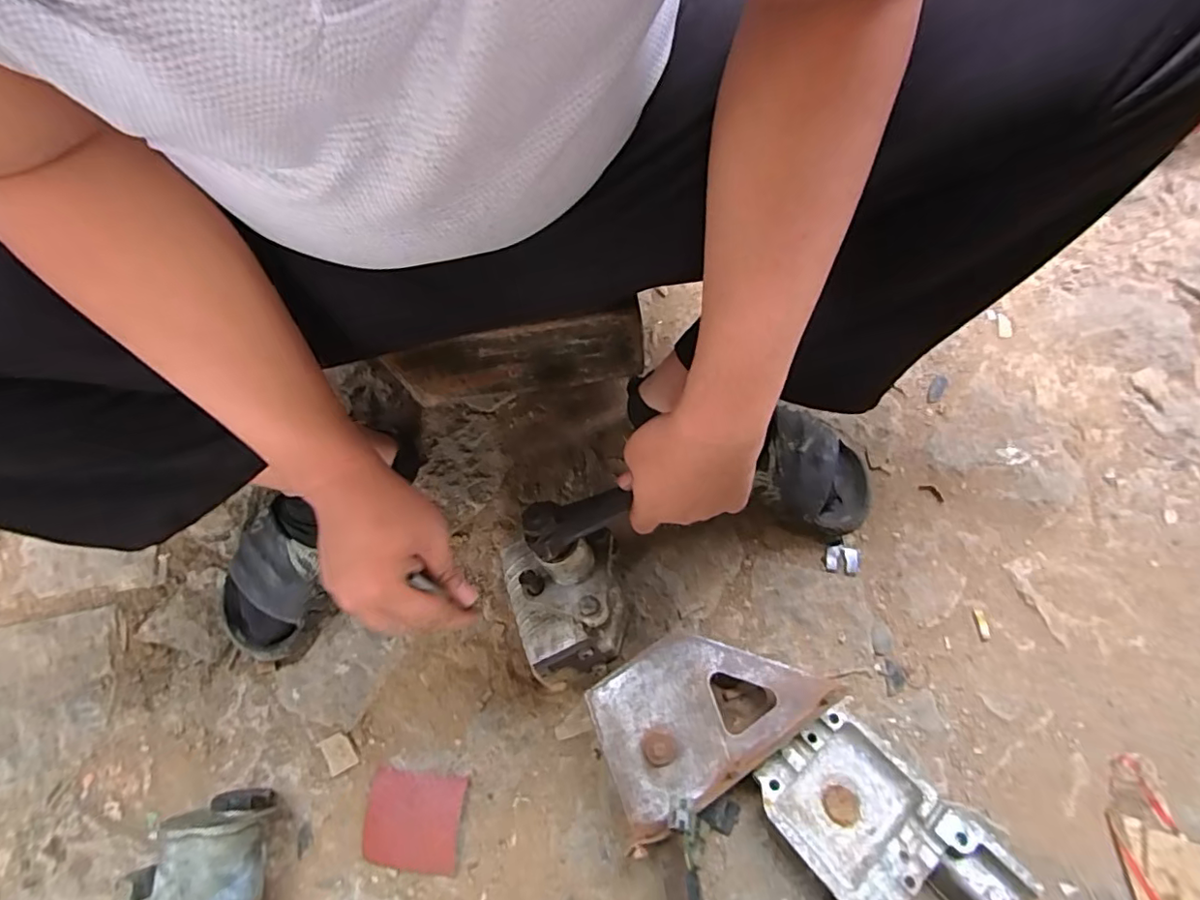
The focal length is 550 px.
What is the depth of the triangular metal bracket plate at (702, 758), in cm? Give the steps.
Edges: (631, 840), (838, 685)
True span ≈ 24.6 cm
Span in the image = √((838 − 631)² + (840 − 685)²) = 259 px
Distance from the camera = focal length × true span ÷ span in the image = 550 × 24.6 ÷ 259 = 52.2 cm
